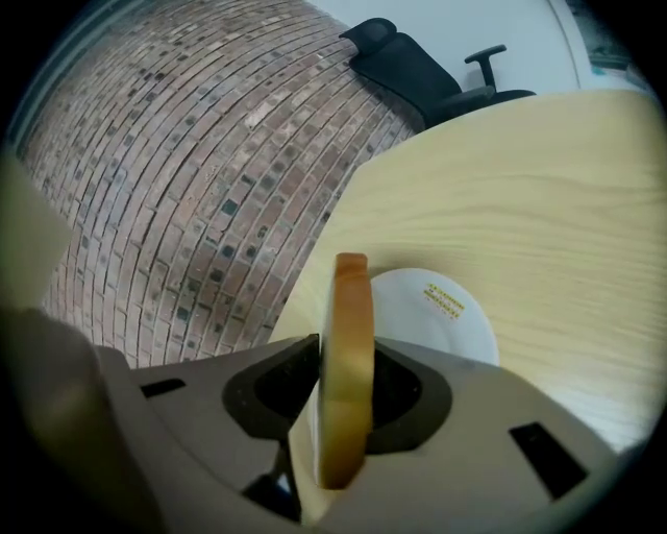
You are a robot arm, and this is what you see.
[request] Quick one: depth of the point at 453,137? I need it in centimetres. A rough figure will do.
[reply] From the lens, the point at 453,137 is about 17 centimetres away.
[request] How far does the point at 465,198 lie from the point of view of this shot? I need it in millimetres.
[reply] Along the camera's viewing axis, the point at 465,198 is 127 millimetres out.
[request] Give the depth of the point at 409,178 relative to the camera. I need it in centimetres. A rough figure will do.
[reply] The estimated depth of the point at 409,178 from the camera is 21 centimetres.
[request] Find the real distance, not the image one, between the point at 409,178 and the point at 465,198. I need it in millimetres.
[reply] From the point at 409,178 to the point at 465,198 it is 110 millimetres.
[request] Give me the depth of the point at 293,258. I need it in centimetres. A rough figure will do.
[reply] Looking through the camera, the point at 293,258 is about 55 centimetres away.
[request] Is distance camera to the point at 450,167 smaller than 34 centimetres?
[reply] yes
